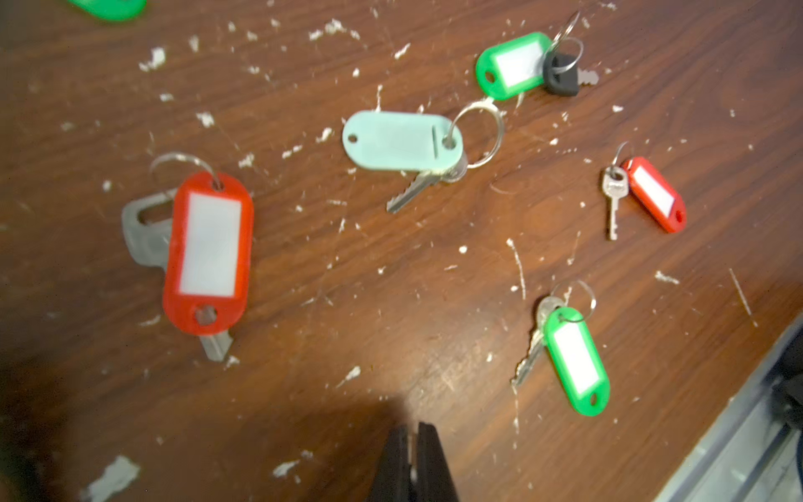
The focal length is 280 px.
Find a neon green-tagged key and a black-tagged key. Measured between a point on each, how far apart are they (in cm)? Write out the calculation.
Neon green-tagged key: at (567, 337), depth ≈ 12.8 cm
Black-tagged key: at (561, 84), depth ≈ 14.1 cm
Gap across the image ≈ 11.5 cm
Depth gap = 14.1 − 12.8 = 1.3 cm
Total distance = √(gap across the image² + depth gap²) = √(11.5² + 1.3²) = 11.6 cm
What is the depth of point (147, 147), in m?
0.094
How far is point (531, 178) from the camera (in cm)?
13.7
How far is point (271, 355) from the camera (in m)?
0.097
